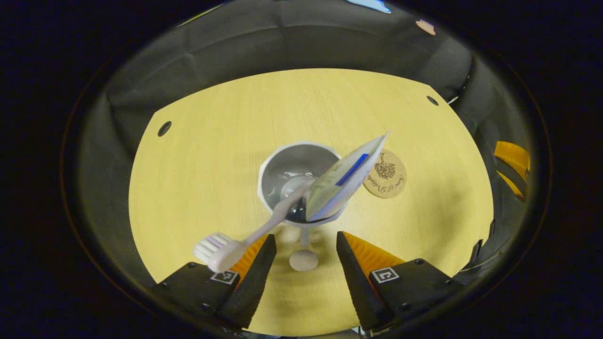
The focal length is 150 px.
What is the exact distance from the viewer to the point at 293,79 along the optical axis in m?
0.36

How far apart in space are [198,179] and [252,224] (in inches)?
5.84

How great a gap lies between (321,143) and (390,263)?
246mm

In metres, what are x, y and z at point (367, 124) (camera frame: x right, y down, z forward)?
(0.146, -0.120, 0.297)

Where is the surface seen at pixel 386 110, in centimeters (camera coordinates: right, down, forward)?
(21.9, -17.8, 31.6)

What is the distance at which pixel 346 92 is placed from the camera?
1.115 feet

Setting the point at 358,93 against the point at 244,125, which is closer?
the point at 244,125

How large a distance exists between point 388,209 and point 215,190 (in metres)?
0.31

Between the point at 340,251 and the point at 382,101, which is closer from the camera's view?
the point at 340,251

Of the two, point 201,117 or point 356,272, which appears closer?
point 356,272

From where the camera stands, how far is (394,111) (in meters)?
0.32

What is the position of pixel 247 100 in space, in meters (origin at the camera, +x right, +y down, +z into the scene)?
(-0.141, -0.204, 0.325)

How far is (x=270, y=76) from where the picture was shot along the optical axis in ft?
1.23

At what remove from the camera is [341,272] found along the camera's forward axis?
0.604 ft

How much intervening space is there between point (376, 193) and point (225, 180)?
0.27 m

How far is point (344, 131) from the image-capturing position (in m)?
0.29

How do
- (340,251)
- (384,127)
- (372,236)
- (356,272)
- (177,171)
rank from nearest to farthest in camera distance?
(356,272) → (340,251) → (372,236) → (177,171) → (384,127)

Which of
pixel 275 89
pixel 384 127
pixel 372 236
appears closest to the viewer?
pixel 372 236

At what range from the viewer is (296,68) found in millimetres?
421

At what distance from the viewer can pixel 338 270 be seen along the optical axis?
187 mm

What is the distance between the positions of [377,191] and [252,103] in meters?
0.35

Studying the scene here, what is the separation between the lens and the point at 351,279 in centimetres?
7.8

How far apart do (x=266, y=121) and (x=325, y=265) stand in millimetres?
329
